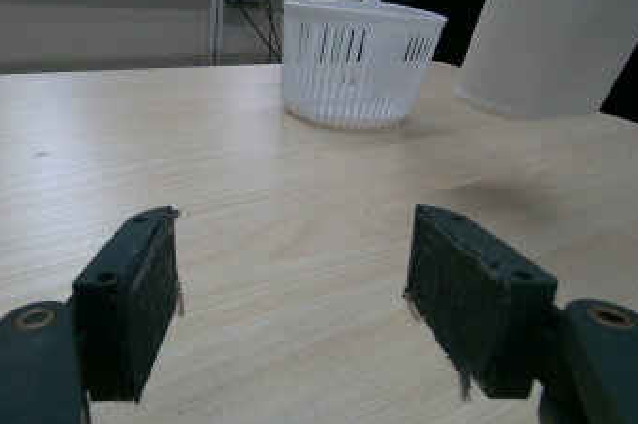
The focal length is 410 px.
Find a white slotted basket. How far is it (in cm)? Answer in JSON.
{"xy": [356, 63], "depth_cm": 32.9}
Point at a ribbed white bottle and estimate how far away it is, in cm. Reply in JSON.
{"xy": [555, 42], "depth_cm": 22.7}
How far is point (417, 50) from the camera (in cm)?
33.5
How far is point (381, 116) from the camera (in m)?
0.363
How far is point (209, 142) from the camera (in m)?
0.314
